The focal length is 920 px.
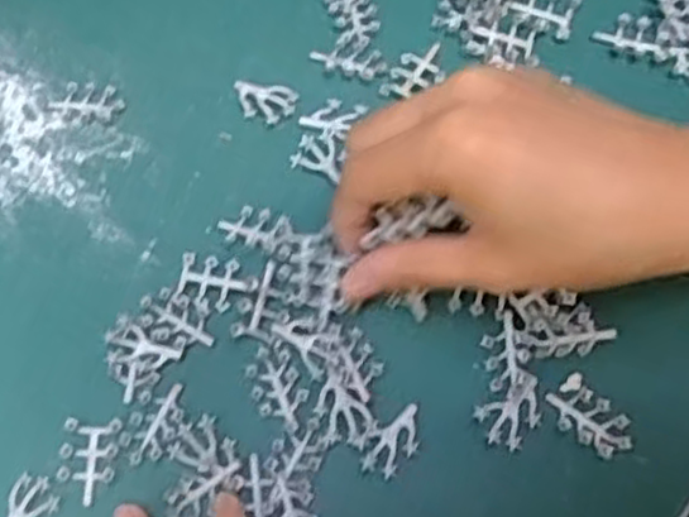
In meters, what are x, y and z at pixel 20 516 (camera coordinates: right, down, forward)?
(-0.105, 0.084, 0.295)

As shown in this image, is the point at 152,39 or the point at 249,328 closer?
the point at 249,328

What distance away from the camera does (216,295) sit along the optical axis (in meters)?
0.324

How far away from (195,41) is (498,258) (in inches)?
6.40

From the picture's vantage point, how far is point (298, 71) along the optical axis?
1.179 feet

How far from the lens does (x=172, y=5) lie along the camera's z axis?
375 millimetres

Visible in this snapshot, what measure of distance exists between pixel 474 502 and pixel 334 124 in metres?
0.147

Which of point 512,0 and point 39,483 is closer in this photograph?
point 39,483

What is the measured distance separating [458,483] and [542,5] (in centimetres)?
19.2

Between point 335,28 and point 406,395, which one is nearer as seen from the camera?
point 406,395

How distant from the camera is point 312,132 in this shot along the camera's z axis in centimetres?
34.9

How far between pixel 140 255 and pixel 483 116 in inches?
5.46

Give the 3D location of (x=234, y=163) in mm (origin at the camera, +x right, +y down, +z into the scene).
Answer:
(-42, -36, 347)

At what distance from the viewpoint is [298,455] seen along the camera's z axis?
0.306 m

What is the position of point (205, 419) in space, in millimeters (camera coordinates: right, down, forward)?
(-47, 54, 307)

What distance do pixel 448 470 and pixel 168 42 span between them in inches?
7.82

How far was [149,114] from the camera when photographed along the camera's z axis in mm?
356

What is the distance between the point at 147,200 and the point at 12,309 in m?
0.063

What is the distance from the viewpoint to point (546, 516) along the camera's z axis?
30.4 centimetres

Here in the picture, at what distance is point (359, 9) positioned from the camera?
0.367 metres

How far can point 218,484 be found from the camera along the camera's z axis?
29.8cm
